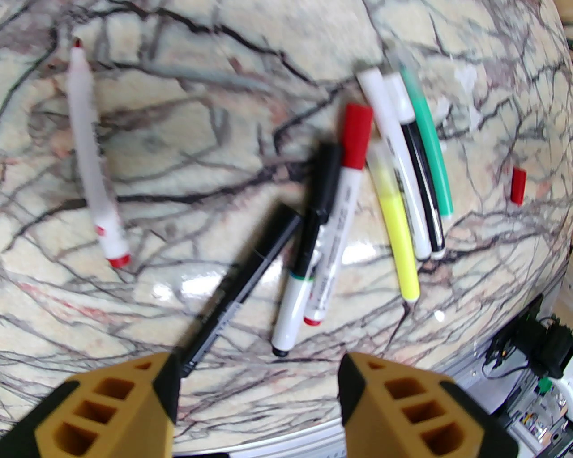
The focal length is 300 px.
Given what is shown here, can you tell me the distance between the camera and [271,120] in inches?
6.24

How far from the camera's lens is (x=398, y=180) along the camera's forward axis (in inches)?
6.92

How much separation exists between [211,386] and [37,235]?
6.64 inches

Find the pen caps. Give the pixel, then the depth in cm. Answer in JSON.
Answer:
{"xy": [356, 134], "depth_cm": 15.8}

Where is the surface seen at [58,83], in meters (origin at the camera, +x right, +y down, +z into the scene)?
(-0.114, -0.077, 0.123)

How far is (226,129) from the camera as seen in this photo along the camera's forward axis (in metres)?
0.15

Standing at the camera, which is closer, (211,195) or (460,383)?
(211,195)

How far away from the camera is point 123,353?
18.1 centimetres

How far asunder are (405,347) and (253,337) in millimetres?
161

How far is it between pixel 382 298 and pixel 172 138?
191 millimetres

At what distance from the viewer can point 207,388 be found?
20.6 cm

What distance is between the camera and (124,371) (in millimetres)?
71

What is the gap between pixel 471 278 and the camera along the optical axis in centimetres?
24.5

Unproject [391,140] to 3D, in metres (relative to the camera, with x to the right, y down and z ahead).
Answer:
(0.079, -0.048, 0.165)

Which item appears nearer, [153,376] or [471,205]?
[153,376]

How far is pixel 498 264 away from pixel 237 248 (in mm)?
302

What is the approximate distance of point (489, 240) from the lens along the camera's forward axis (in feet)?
0.78

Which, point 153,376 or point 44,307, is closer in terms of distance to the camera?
point 153,376
